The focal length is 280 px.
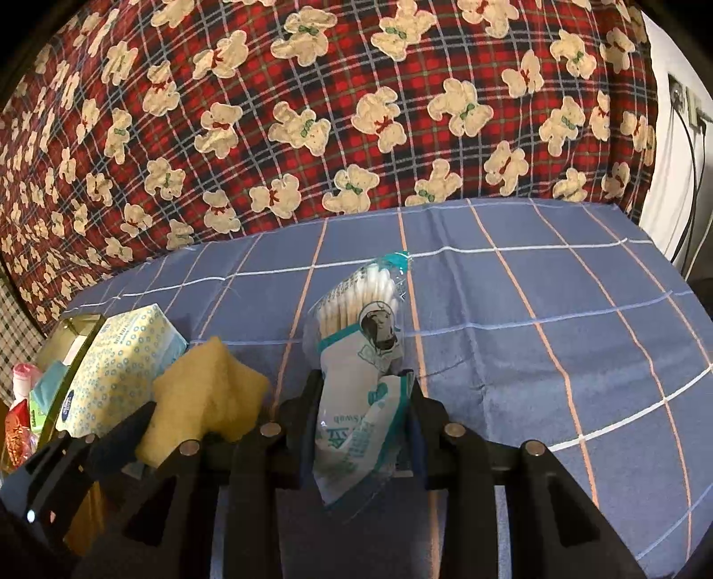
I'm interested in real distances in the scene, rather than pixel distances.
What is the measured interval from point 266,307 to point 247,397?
0.402 feet

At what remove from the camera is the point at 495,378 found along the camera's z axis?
5.58 inches

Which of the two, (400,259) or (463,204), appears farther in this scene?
(463,204)

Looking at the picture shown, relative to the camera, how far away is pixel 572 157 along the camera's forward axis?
24.0 cm

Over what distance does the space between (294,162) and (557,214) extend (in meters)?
0.33

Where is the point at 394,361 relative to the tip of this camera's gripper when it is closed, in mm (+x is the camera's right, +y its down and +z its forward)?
(13, -15, -23)

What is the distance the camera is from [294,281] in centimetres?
24.8

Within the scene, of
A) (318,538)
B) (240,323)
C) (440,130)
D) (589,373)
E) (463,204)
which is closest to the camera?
(318,538)

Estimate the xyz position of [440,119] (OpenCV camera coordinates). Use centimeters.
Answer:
(9.0, -20.9, 24.4)

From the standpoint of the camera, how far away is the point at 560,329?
153 millimetres

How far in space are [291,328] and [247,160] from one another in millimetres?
223

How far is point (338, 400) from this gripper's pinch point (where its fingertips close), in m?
0.04

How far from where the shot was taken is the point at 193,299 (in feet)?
0.85

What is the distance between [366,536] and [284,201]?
35.0 centimetres

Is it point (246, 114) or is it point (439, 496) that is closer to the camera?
point (439, 496)

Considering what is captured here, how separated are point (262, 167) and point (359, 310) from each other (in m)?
0.27

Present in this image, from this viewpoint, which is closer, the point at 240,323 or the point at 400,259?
the point at 400,259

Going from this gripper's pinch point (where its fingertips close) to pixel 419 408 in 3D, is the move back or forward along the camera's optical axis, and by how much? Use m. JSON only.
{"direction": "back", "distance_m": 0.041}

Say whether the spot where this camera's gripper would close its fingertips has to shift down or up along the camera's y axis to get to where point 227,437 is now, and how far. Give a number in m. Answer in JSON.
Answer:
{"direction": "down", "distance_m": 0.020}

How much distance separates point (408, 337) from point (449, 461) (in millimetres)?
113

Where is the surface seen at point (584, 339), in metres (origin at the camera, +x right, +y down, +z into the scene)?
(0.157, 0.023, 0.142)

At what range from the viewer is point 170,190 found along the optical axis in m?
0.28

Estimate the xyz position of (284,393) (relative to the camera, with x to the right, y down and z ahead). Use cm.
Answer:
(-4.7, 5.4, 16.0)

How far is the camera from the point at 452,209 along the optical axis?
11.51 inches

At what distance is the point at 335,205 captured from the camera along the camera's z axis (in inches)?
13.06

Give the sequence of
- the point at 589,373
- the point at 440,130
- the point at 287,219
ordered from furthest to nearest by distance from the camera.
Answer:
the point at 287,219 > the point at 440,130 > the point at 589,373

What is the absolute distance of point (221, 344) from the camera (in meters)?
0.12
